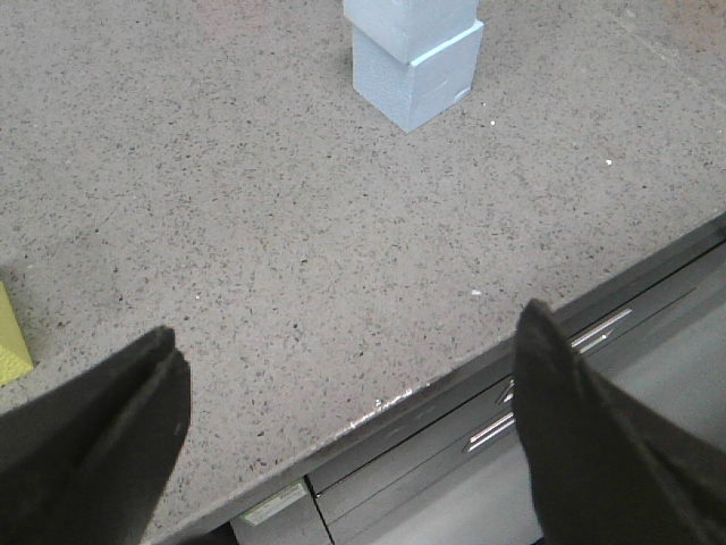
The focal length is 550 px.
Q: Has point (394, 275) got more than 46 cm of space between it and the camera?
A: No.
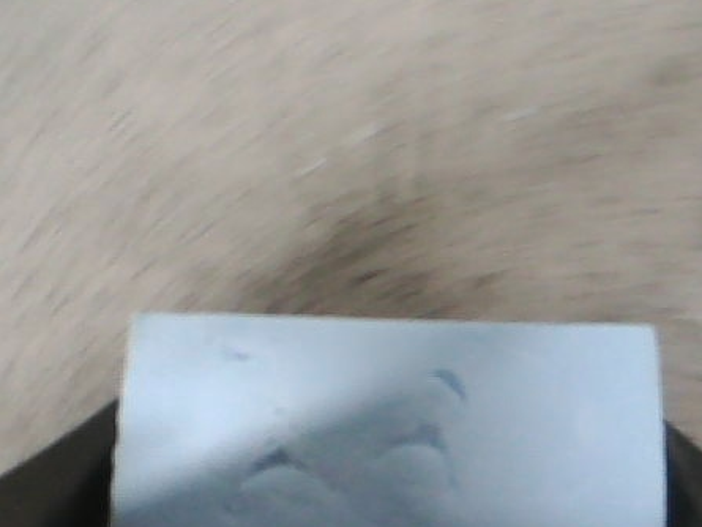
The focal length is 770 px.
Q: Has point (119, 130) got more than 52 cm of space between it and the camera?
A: No.
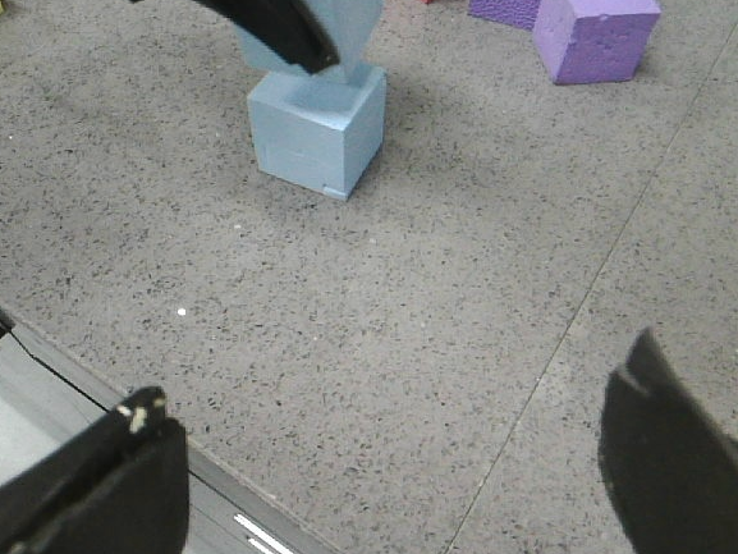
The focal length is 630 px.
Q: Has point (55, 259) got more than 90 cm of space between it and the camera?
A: No.
